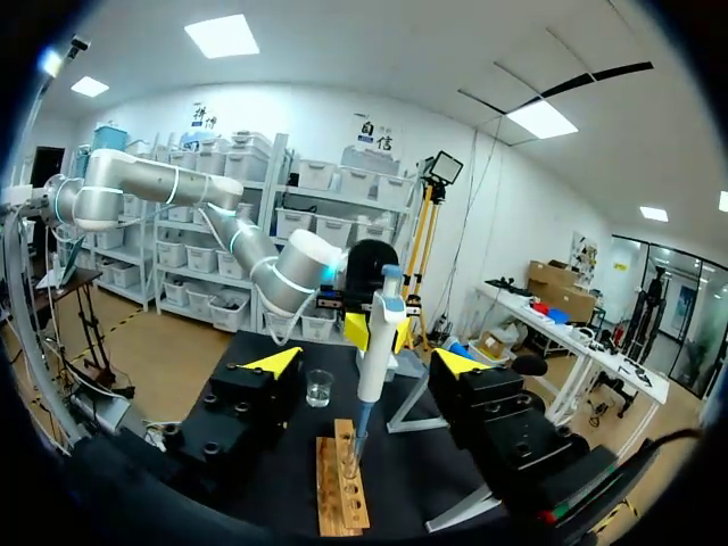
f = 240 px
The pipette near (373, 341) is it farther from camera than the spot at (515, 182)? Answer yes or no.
No.
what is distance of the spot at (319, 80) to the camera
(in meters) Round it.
1.94 meters.
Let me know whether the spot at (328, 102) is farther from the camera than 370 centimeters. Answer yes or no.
No.
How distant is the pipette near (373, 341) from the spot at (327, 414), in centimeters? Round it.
43 centimeters.
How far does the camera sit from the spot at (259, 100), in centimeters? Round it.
195 centimeters.
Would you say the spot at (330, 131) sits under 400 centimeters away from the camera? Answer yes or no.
Yes.
